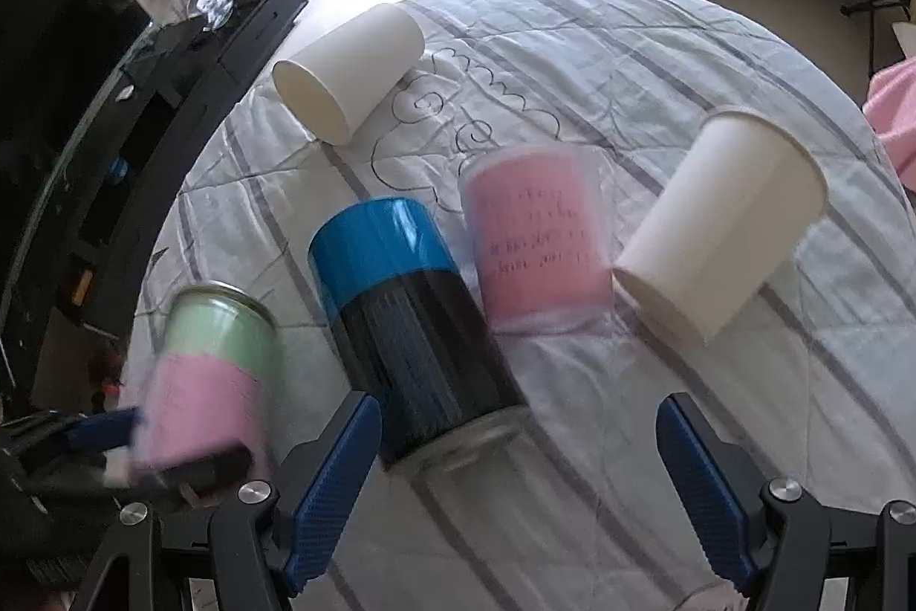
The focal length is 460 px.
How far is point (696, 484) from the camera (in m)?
0.088
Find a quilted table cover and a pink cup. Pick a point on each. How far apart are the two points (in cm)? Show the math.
Quilted table cover: at (605, 442), depth ≈ 19.0 cm
Pink cup: at (536, 242), depth ≈ 17.5 cm
Gap across the image ≈ 9.1 cm
Depth gap = 19.0 - 17.5 = 1.5 cm
Distance = √(gap across the image² + depth gap²) = √(9.1² + 1.5²) = 9.2 cm
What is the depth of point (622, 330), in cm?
20.8
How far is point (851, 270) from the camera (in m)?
0.195
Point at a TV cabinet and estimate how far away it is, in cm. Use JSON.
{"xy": [154, 131], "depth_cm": 113.2}
